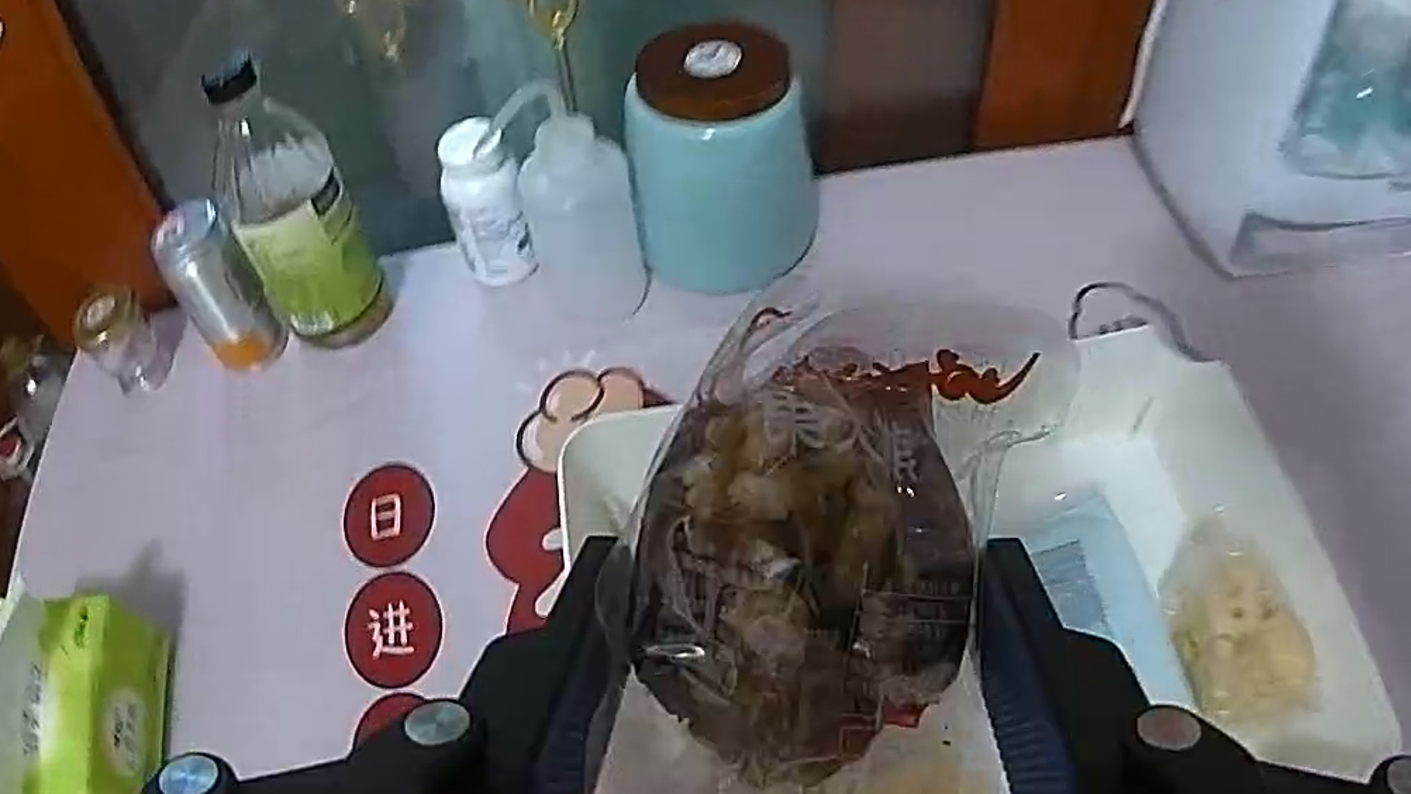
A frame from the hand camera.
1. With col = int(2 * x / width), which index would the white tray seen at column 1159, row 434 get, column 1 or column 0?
column 1
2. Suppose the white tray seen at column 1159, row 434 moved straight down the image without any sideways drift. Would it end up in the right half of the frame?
yes
